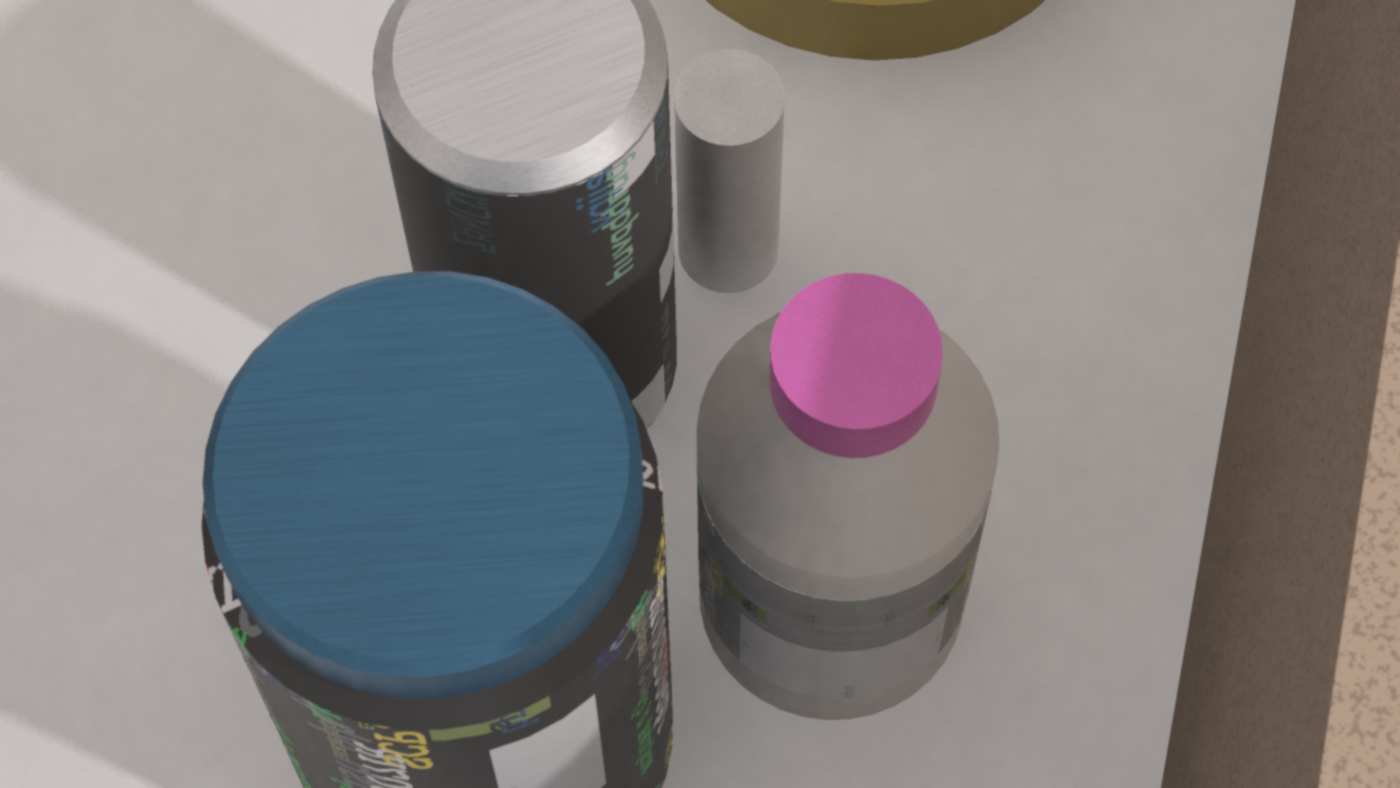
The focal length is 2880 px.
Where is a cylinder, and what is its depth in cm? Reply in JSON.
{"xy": [728, 168], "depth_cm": 58.9}
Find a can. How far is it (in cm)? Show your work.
Position in the image: (541, 162)
Opposite edges: (401, 218), (672, 209)
Size in the image = sqrt((672 - 401)**2 + (218 - 209)**2) = 271 px
True size ~ 5.2 cm
Distance from the camera = focal length * true size / size in the image = 2880 * 5.2 / 271 = 55.3 cm
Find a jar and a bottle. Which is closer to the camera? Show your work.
Jar: pixel (443, 543), depth ~ 46.0 cm
Bottle: pixel (841, 498), depth ~ 51.4 cm
Compare the depths: 46.0 < 51.4
Closer: jar
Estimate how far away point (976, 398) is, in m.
0.53
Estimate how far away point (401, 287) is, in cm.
47.9
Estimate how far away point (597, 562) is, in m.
0.46
